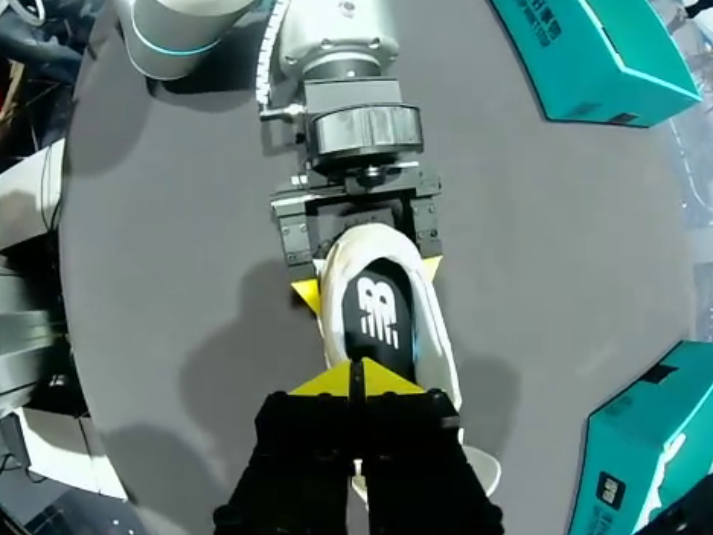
Operator: Camera distance of the point at (501, 46)? I need it in centimetres. Number only.
Robot: 33.0
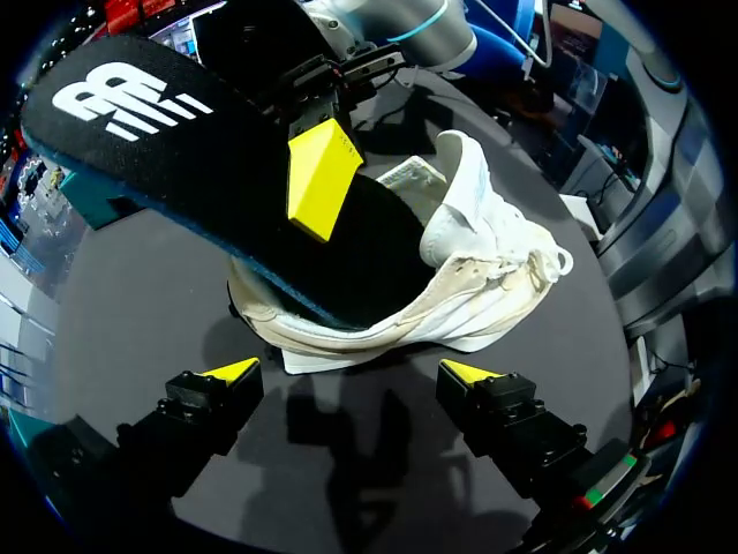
Operator: Camera distance of the point at (361, 140)? I need it in centimetres. Number only.
Robot: 34.3
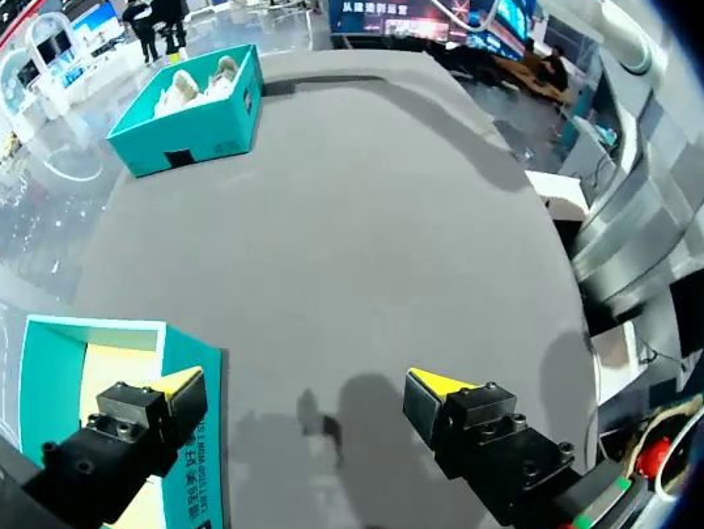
Operator: Camera distance of the point at (292, 457)? I need it in centimetres. Number only.
Robot: 27.5
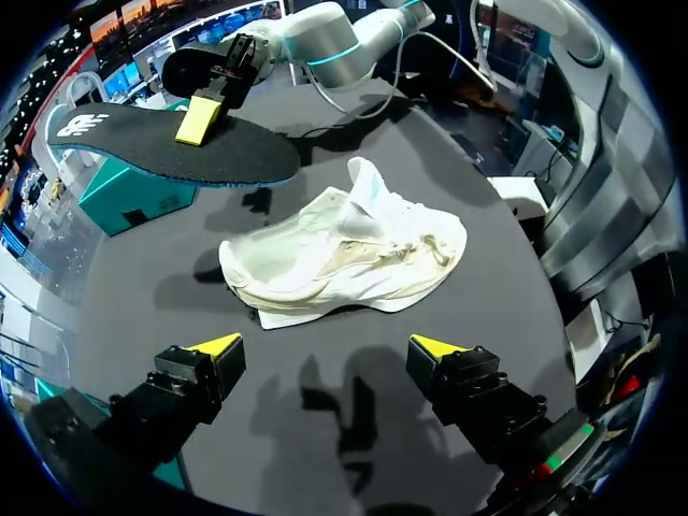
Operator: Camera distance of the point at (384, 202)? I need it in centimetres. Number only.
Robot: 18.2
